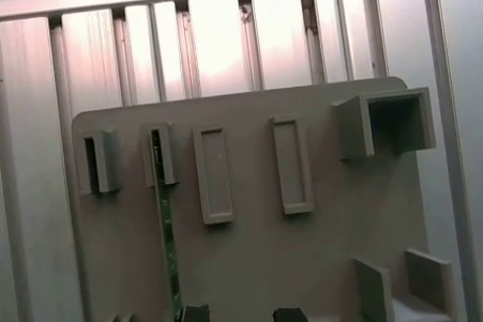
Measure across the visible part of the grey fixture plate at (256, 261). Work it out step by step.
True size ≈ 20.8 cm
Edge pixels: (85, 273), (424, 234)
Apparent size = √((424 − 85)² + (273 − 234)²) = 341 px
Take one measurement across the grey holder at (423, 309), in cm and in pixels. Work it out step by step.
True size ≈ 5.1 cm
Edge pixels: (360, 298), (452, 283)
Apparent size = √((452 − 360)² + (298 − 283)²) = 93 px
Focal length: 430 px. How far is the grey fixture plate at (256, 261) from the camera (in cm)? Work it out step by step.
Depth = focal length × true size ÷ apparent size = 430 × 20.8 ÷ 341 = 26.2 cm
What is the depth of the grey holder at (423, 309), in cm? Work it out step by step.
Depth = focal length × true size ÷ apparent size = 430 × 5.1 ÷ 93 = 23.6 cm
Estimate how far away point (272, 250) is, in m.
0.26
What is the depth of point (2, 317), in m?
0.26
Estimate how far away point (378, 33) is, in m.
0.27
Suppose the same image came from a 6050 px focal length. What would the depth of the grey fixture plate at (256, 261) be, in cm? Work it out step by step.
Depth = focal length × true size ÷ apparent size = 6050 × 20.8 ÷ 341 = 369.0 cm
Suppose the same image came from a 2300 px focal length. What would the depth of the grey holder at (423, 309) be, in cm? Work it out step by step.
Depth = focal length × true size ÷ apparent size = 2300 × 5.1 ÷ 93 = 126.1 cm
